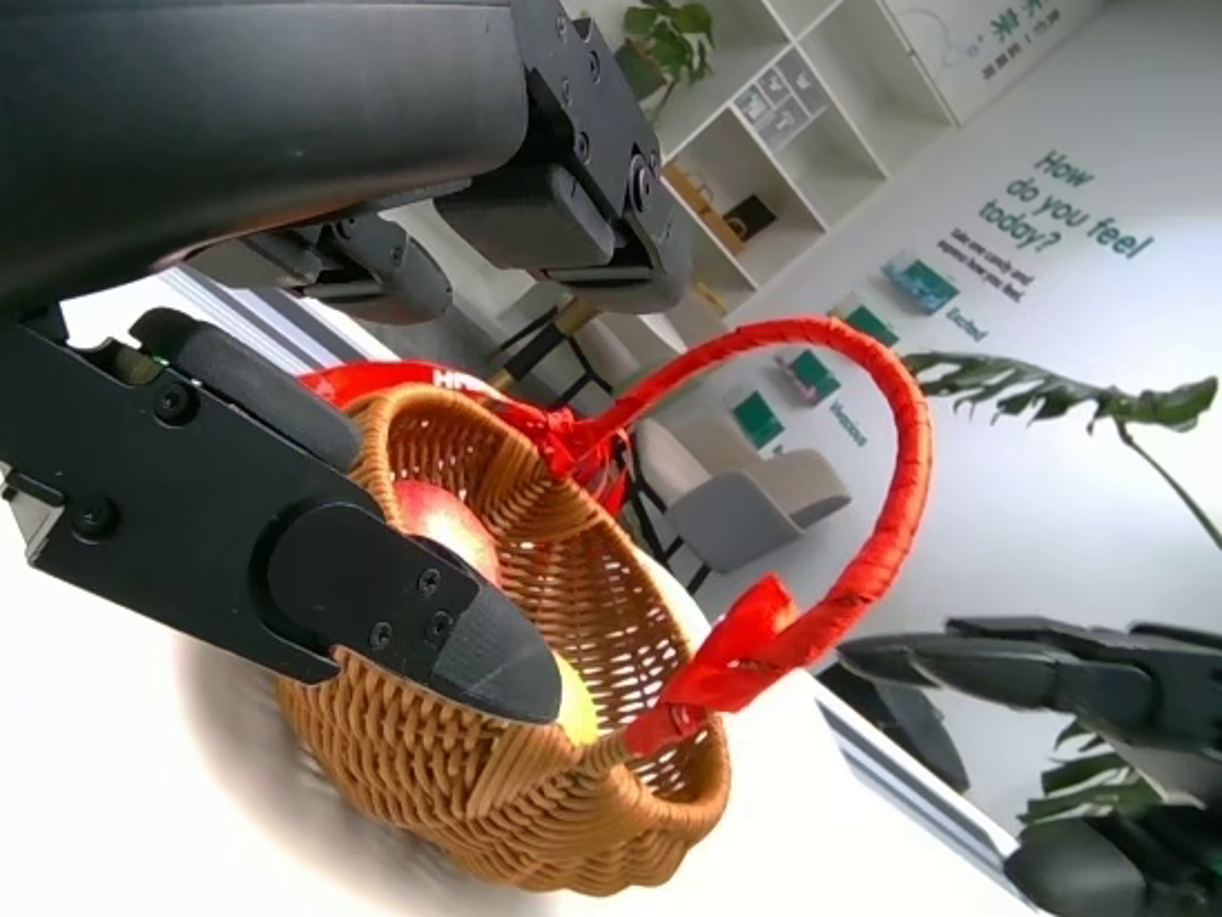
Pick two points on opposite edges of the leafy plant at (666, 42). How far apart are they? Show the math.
True span ≈ 40.1 cm
Opposite edges: (641, 3), (693, 83)
Apparent span = sqrt((693 - 641)^2 + (83 - 3)^2) = 95 px
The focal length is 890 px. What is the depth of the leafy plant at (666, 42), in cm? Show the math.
Distance = focal length * true span / apparent span = 890 * 40.1 / 95 = 375.7 cm
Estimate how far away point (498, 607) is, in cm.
12.4
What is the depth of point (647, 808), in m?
0.247
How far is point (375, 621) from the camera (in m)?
0.108
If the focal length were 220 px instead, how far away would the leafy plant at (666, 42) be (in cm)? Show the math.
Distance = focal length * true span / apparent span = 220 * 40.1 / 95 = 92.9 cm
